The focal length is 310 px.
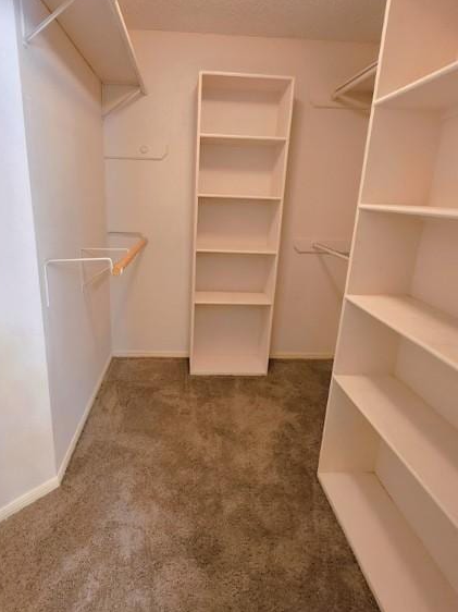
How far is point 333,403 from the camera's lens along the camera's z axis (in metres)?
1.63

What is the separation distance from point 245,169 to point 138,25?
1200mm

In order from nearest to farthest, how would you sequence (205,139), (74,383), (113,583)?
(113,583) → (74,383) → (205,139)

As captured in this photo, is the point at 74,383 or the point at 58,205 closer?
the point at 58,205

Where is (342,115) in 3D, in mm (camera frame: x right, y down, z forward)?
(843, -1457, 2297)

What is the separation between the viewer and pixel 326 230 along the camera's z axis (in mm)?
2583

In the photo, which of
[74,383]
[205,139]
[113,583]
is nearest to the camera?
[113,583]

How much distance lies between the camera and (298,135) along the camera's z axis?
229 cm

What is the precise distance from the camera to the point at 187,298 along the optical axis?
8.60ft

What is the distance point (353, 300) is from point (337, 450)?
83cm

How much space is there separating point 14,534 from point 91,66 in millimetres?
2423

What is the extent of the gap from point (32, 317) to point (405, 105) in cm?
166

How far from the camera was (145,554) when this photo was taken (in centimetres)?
129

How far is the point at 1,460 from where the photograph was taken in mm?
1259

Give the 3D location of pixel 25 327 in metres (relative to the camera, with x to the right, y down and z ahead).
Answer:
(-0.83, 0.08, 1.18)

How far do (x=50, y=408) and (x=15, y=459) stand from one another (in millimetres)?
235

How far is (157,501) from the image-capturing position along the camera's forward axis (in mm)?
1503

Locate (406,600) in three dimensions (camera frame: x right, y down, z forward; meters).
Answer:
(0.60, 1.00, 1.26)

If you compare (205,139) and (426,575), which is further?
(205,139)

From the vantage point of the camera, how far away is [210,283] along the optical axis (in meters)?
2.56

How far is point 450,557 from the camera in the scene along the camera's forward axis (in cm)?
130

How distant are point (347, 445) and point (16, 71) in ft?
7.04
